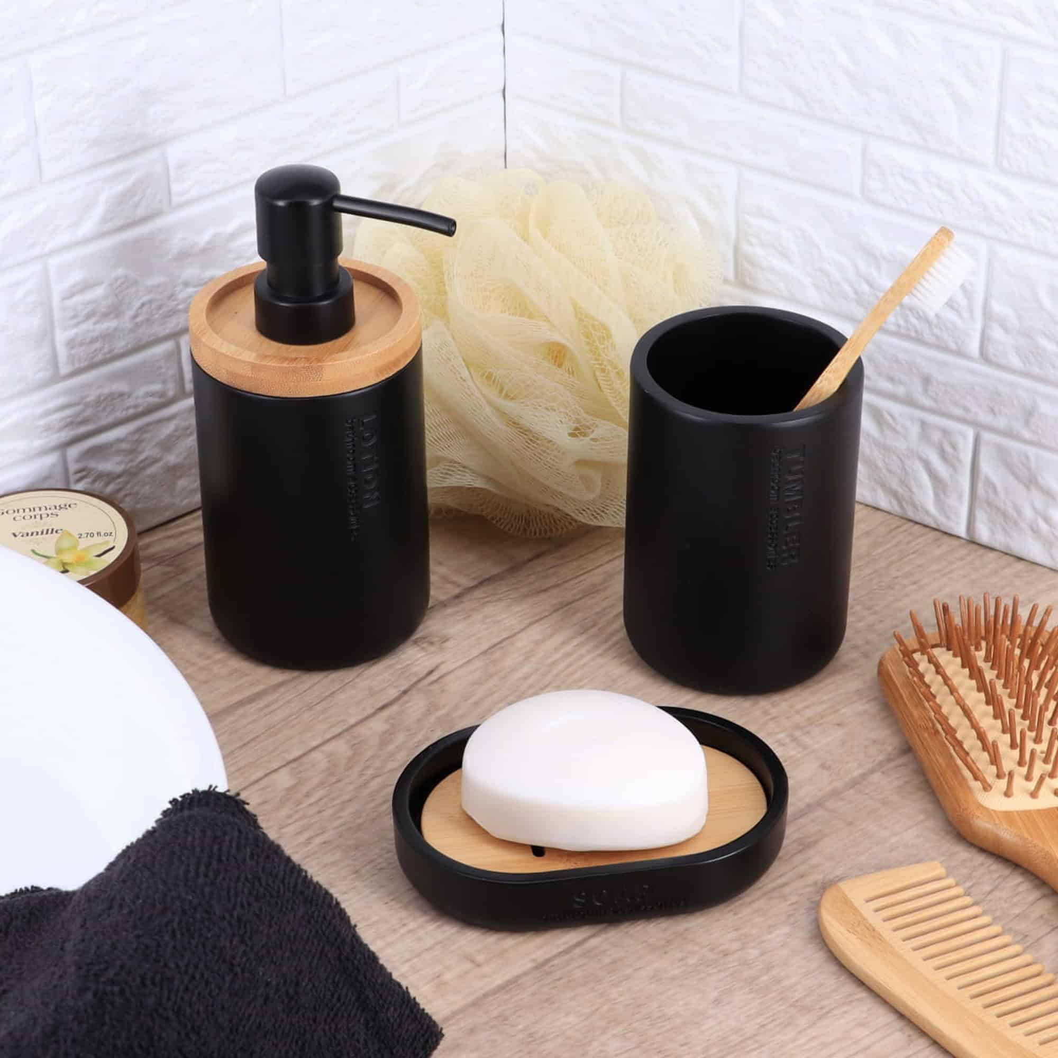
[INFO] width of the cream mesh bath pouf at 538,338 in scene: 121 millimetres
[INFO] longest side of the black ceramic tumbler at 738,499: 120 millimetres
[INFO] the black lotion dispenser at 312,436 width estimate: 70 millimetres
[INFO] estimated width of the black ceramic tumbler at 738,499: 70 millimetres
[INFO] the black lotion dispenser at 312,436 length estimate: 156 millimetres
